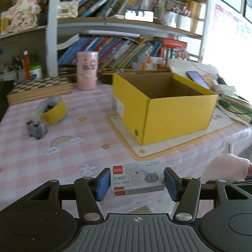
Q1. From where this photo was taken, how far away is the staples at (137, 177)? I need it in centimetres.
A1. Approx. 13.1 centimetres.

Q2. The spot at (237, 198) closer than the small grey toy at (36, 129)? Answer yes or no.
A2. Yes.

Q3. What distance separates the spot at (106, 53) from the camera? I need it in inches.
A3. Approx. 31.9 inches.

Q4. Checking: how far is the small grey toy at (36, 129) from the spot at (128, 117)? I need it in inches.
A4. Approx. 9.5 inches.

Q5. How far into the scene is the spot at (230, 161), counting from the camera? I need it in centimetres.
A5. Approx. 17.6 centimetres.

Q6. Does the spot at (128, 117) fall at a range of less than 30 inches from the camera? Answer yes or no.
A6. Yes.

